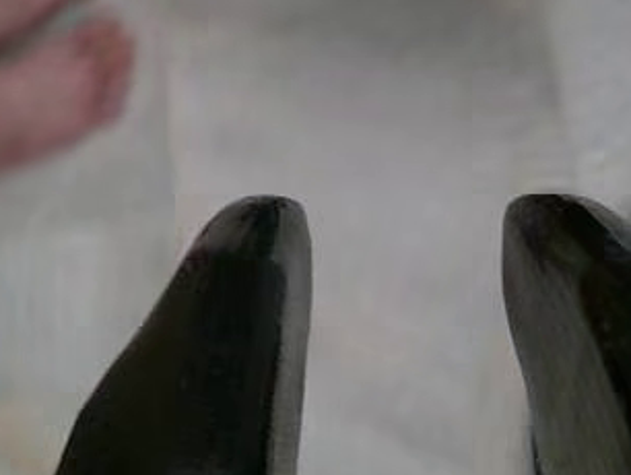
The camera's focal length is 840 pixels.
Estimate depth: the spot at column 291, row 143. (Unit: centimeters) ~71.6 centimeters
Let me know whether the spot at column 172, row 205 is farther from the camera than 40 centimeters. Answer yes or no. yes
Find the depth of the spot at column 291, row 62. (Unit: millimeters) ~734 millimeters
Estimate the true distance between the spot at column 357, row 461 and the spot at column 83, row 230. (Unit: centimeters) ~31.3 centimeters
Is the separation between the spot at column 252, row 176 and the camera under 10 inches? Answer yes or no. no
